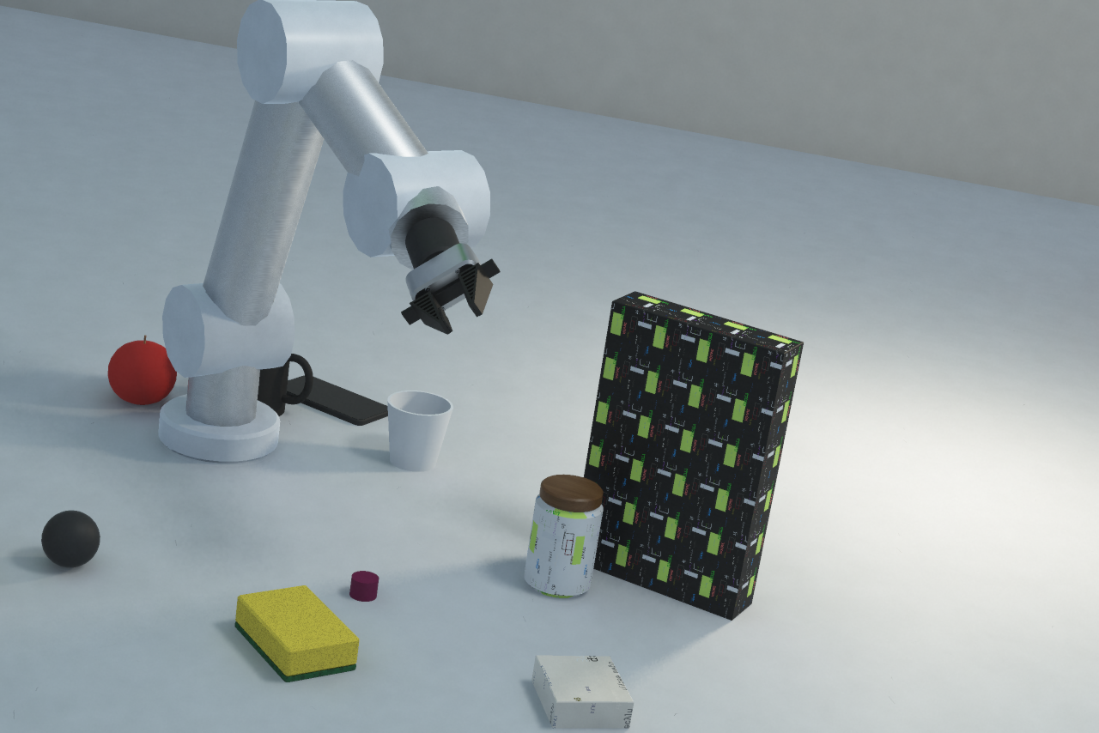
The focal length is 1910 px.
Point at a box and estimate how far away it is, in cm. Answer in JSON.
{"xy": [689, 449], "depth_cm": 197.8}
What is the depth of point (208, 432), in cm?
218.3
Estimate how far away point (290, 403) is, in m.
2.341
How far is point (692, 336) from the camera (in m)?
1.945
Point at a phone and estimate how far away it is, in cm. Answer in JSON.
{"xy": [338, 402], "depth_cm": 239.9}
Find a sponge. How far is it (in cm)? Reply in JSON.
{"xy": [296, 633], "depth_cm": 177.1}
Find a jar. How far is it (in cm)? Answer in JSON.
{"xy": [564, 536], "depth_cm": 196.3}
